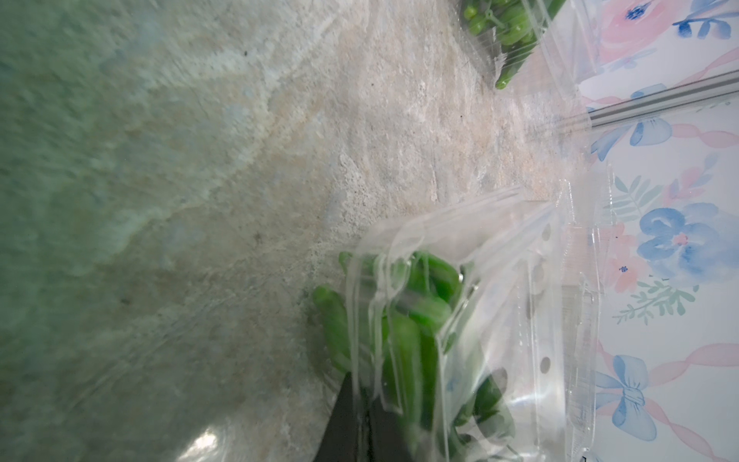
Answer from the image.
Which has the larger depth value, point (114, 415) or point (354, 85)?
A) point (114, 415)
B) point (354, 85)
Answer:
B
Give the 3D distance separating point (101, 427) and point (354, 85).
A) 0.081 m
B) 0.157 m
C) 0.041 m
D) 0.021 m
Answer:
B
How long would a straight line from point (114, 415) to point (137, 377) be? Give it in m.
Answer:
0.010 m
